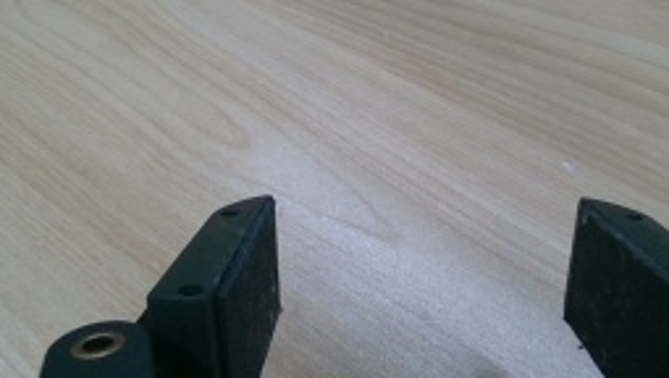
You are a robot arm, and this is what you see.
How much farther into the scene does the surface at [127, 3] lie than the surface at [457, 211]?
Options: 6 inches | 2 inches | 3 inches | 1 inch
2 inches
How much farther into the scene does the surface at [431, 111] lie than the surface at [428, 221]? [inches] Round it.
1 inch.
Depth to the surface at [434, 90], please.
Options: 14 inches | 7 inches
7 inches
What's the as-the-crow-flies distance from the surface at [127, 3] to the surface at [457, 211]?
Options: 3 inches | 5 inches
5 inches
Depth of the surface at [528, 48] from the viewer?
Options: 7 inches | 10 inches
7 inches
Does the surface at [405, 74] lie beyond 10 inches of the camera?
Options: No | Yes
No
